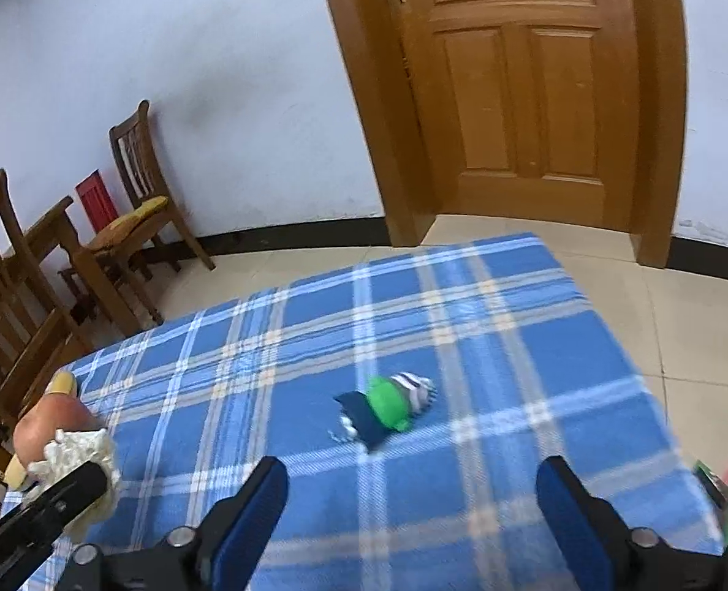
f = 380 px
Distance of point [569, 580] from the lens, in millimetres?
95 mm.
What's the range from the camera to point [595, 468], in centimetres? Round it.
13 cm.
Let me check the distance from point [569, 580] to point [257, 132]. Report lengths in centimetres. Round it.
150 cm.
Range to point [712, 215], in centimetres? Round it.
76 cm.
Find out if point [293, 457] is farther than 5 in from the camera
Yep.
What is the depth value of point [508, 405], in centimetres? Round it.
17 cm.
